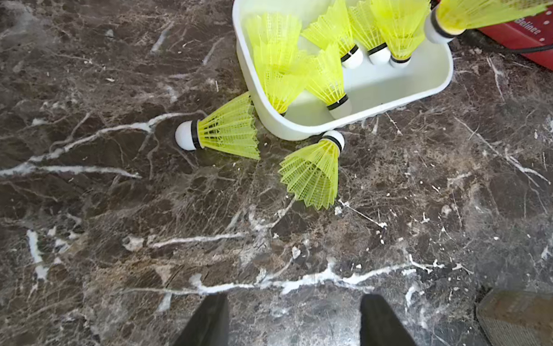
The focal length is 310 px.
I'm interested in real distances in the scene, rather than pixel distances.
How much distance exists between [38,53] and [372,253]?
386 millimetres

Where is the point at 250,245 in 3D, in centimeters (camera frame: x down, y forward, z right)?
(6.4, 31.1, -2.4)

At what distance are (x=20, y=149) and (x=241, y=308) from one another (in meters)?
0.235

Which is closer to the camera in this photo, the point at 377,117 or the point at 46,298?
the point at 46,298

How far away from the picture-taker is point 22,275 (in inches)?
10.43

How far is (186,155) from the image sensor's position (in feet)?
1.023

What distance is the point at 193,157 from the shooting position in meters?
0.313

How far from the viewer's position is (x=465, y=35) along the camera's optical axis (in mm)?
444

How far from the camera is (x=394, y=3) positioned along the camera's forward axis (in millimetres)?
327

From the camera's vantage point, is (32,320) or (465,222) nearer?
(32,320)

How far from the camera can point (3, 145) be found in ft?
0.905

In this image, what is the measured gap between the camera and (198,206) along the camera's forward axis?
12.04 inches

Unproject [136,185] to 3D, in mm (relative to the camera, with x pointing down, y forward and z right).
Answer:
(8, 296, -130)

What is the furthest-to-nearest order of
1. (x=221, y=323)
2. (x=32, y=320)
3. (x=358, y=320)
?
(x=358, y=320) > (x=32, y=320) > (x=221, y=323)

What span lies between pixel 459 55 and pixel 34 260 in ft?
1.810

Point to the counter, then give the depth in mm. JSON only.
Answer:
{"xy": [49, 99], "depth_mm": 290}

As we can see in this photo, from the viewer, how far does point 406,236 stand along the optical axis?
354 millimetres

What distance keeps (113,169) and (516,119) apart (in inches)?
21.13
